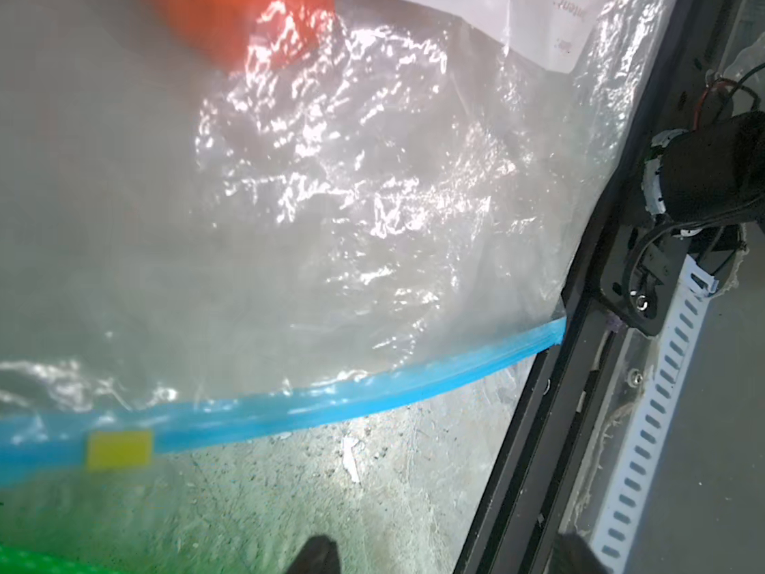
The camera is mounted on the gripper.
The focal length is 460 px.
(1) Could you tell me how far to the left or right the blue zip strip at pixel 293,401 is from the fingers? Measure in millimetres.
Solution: left: 69 mm
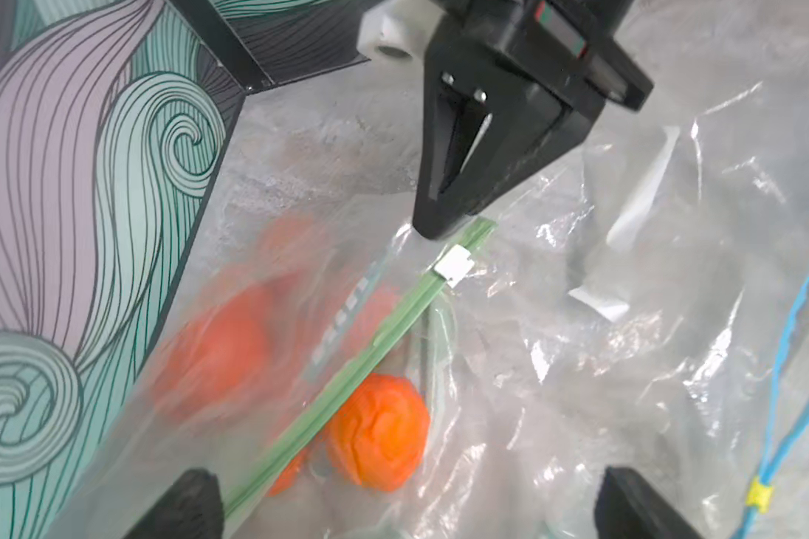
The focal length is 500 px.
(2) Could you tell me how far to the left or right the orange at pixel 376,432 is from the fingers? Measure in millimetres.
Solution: left: 21 mm
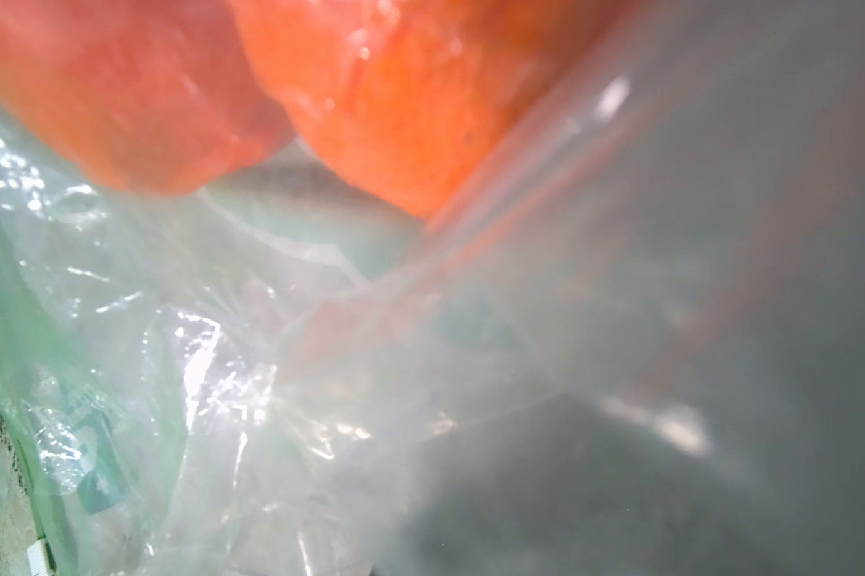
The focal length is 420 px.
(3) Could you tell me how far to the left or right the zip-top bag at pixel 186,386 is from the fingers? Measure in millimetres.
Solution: left: 58 mm
